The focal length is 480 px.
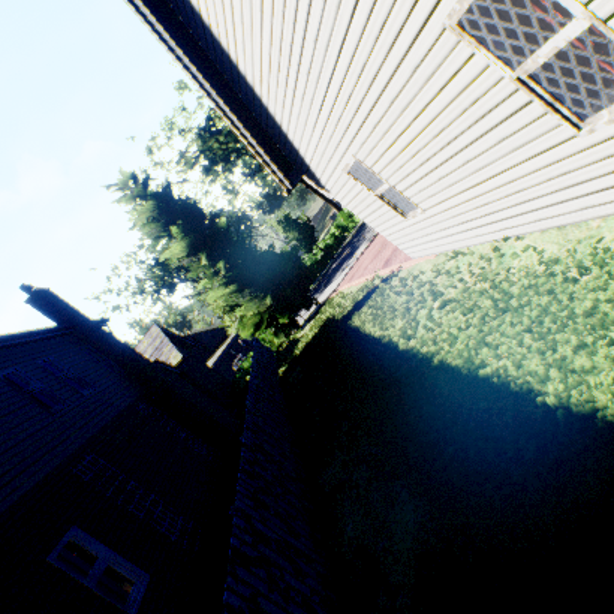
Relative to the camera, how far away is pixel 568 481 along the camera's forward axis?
122 inches

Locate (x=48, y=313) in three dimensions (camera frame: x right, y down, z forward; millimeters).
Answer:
(-8937, 167, 17046)

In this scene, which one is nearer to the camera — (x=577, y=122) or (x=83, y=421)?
(x=577, y=122)

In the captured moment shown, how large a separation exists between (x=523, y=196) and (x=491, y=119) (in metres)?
1.31

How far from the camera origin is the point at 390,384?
22.0 ft

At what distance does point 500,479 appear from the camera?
359cm

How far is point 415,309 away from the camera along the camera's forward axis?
27.1 feet

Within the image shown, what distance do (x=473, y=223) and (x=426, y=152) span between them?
64.2 inches

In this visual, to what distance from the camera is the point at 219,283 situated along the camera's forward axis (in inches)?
1149

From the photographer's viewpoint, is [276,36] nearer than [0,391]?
Yes

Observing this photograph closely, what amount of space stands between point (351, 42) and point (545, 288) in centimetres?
336

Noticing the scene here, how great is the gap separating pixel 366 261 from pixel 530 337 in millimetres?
14949

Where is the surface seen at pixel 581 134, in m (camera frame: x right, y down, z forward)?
(2.40, -1.51, 3.99)

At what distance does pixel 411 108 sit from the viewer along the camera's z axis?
17.8 ft

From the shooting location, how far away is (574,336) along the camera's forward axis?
399cm

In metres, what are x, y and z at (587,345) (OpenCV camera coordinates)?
(2.28, 0.30, 3.84)

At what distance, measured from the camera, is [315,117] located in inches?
295

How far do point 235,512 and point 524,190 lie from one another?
4772 mm

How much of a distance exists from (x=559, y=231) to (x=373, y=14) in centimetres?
328

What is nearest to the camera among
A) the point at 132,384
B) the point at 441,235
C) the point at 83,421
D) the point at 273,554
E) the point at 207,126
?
the point at 273,554

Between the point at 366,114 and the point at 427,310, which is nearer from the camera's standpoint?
the point at 366,114

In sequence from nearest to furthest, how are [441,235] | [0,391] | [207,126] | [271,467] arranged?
[271,467]
[441,235]
[0,391]
[207,126]

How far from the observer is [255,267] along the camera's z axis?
2932cm
